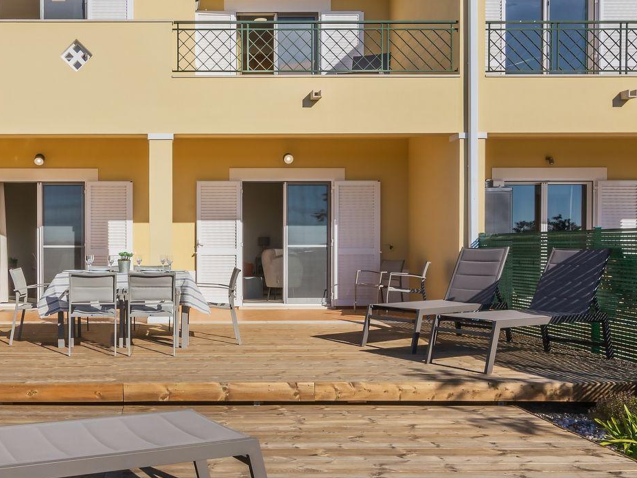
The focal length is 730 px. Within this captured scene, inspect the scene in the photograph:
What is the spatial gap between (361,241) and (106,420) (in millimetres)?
8518

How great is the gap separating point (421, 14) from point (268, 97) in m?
2.83

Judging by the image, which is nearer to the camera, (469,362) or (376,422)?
(376,422)

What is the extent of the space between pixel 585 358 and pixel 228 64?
6617mm

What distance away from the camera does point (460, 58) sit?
34.1 ft

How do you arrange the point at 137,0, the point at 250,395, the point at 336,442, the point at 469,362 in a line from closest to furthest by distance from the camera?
the point at 336,442 → the point at 250,395 → the point at 469,362 → the point at 137,0

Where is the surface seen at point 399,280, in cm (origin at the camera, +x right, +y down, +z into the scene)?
(114, 64, 1152)

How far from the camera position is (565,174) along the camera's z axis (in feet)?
40.5

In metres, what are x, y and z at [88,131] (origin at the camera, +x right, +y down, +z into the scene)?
(-3.07, -1.44, 9.38)

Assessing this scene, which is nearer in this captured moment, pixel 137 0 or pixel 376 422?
pixel 376 422

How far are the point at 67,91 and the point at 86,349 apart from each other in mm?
3984

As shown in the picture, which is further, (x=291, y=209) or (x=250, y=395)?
(x=291, y=209)

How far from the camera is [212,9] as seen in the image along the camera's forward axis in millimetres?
11763

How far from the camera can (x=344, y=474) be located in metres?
3.90

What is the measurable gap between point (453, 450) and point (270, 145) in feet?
25.2

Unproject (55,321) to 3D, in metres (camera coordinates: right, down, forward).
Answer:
(-3.40, 1.06, 9.00)

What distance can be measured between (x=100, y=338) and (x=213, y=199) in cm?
392

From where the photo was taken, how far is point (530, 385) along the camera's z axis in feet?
19.1

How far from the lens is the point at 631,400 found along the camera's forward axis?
5456 mm

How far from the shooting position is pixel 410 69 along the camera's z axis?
442 inches

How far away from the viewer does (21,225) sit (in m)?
10.8

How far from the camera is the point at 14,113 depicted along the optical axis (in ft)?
30.0

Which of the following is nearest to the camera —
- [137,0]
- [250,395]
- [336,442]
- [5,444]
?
[5,444]
